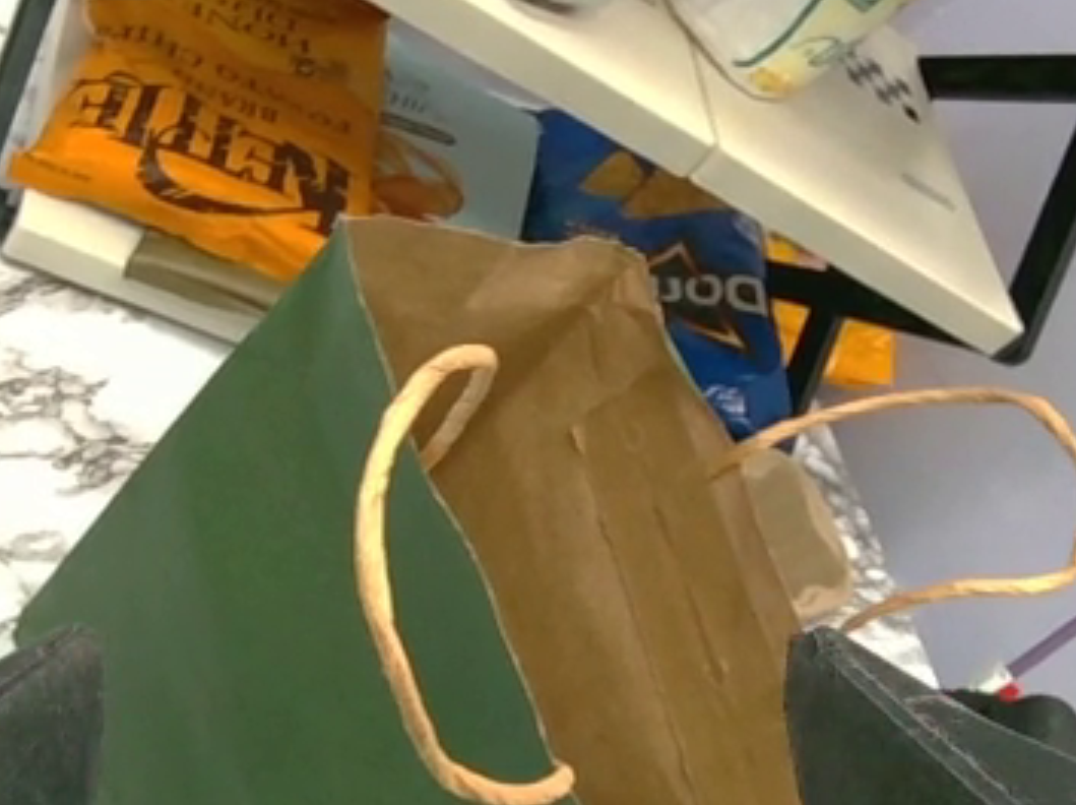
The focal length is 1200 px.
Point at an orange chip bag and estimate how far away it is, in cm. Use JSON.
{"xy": [214, 120], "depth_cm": 56.8}
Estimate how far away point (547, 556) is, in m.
0.386
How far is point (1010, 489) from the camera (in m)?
0.870
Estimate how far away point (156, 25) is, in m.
0.589
